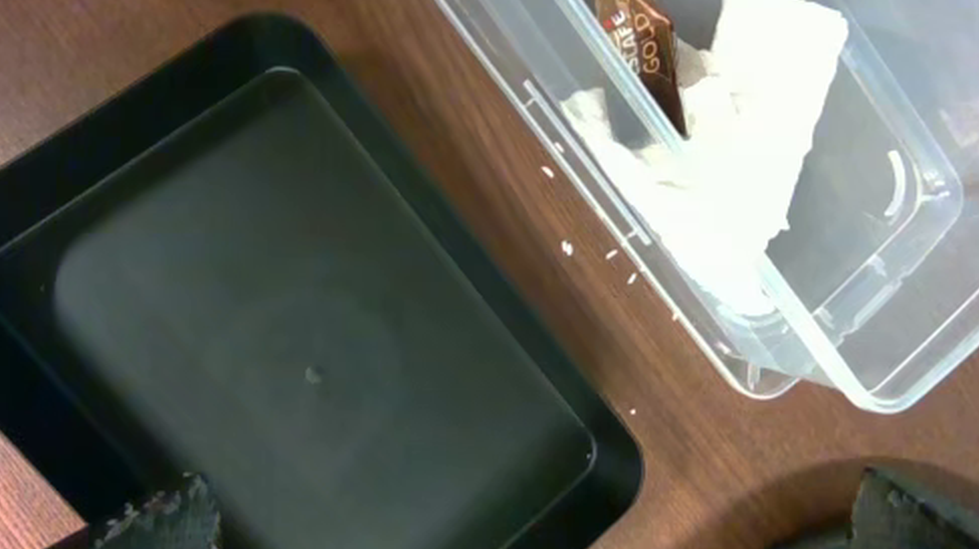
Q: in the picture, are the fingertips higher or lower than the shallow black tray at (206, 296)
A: Lower.
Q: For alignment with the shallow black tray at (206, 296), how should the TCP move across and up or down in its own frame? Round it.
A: Left 15 cm, then down 7 cm.
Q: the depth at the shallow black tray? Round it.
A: 30 cm.
